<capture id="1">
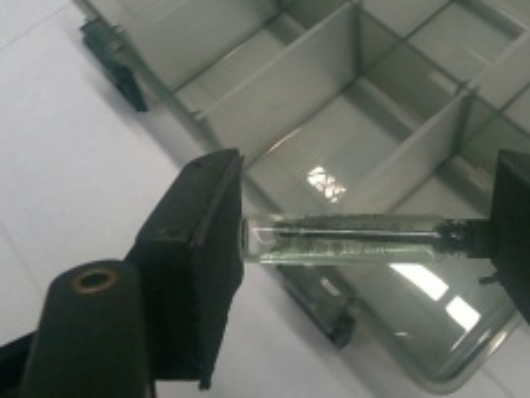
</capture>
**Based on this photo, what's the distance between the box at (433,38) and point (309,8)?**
51 millimeters

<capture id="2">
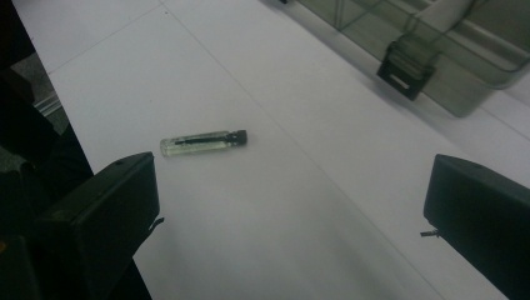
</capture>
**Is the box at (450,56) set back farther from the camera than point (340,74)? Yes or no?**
No

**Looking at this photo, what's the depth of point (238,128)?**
168 millimeters

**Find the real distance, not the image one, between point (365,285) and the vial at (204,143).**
112 millimeters

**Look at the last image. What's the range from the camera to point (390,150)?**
149 millimeters

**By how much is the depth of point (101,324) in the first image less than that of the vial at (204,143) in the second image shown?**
98 millimeters

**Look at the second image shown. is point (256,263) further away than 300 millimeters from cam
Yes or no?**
No

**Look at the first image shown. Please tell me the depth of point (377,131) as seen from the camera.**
181 millimeters

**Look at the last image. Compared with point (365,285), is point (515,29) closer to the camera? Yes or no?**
No

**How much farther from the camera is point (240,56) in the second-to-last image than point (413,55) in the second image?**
71 millimeters

